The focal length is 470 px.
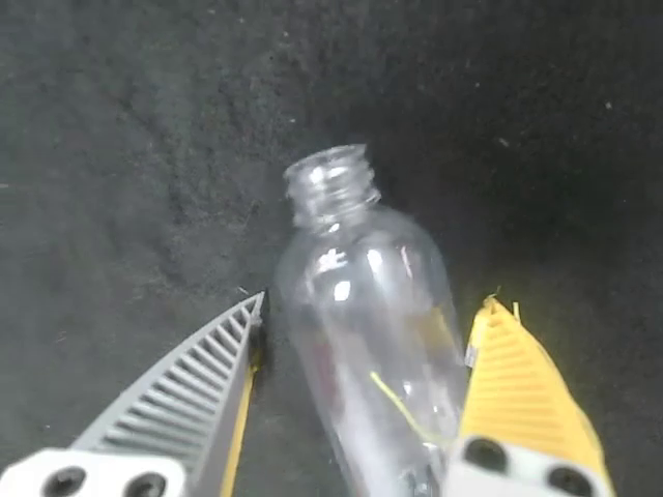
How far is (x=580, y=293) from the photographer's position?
150mm

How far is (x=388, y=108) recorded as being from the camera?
0.470ft

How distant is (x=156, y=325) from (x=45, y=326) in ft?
0.139

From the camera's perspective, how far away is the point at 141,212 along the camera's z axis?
0.512 ft

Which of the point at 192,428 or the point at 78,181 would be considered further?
the point at 78,181

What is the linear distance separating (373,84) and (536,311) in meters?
0.090

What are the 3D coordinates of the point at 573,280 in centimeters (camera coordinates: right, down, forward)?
(7.7, 1.0, 14.9)

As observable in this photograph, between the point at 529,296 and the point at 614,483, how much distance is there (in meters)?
0.078

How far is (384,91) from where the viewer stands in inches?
5.57

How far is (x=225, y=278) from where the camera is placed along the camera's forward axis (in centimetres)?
16.0

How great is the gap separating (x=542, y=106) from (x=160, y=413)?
12.7 cm

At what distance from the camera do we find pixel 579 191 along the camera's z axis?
0.461 ft

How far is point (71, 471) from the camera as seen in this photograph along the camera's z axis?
0.072 m

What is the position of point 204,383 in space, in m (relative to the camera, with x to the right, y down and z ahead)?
(-0.027, 0.028, 0.098)

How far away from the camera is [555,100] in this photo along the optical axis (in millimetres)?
135

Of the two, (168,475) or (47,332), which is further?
(47,332)

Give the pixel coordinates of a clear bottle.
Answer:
[363, 312]
